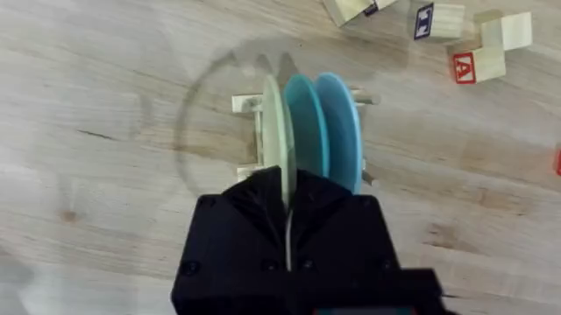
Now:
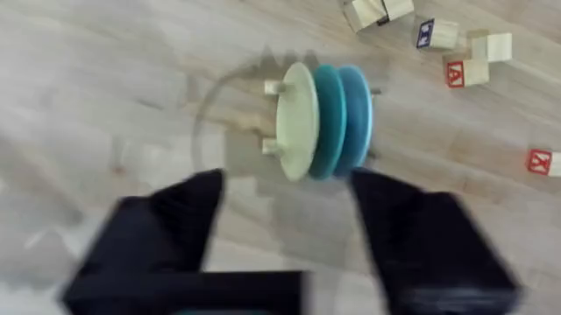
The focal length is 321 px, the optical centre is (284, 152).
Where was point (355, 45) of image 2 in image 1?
[339, 41]
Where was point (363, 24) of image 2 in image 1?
[346, 16]
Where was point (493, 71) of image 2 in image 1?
[510, 60]
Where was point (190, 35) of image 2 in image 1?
[137, 48]
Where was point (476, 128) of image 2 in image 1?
[492, 129]
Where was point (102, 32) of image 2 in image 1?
[29, 54]
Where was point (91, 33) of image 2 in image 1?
[15, 56]
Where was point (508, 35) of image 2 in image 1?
[527, 15]
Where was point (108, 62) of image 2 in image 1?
[40, 89]
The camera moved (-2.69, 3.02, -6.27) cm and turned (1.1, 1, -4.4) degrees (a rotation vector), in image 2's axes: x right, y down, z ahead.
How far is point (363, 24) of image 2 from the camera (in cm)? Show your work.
Match in image 1: (346, 16)
Lens distortion: small
With the camera's turn undone = (346, 16) rotated by (-1.1, -1, 4.4) degrees = (350, 29)
Shift in x = 350 - 363 = -13 px
Pixels from centre = 350 - 284 = 66 px
Depth = (focal length * move right - pixels from centre * move ahead) / shift = (321 * (-2.69) - 66 * (-6.27)) / (-13) = (-863.49 - (-413.82)) / (-13) = -449.67 / (-13) = 34.6 cm
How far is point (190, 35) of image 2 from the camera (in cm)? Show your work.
Match in image 1: (137, 48)
Lens distortion: small
With the camera's turn undone = (137, 48) rotated by (-1.1, -1, 4.4) degrees = (139, 43)
Shift in x = 139 - 190 = -51 px
Pixels from centre = 139 - 284 = -145 px
Depth = (focal length * move right - pixels from centre * move ahead) / shift = (321 * (-2.69) - (-145) * (-6.27)) / (-51) = (-863.49 - 909.15) / (-51) = -1772.64 / (-51) = 34.8 cm
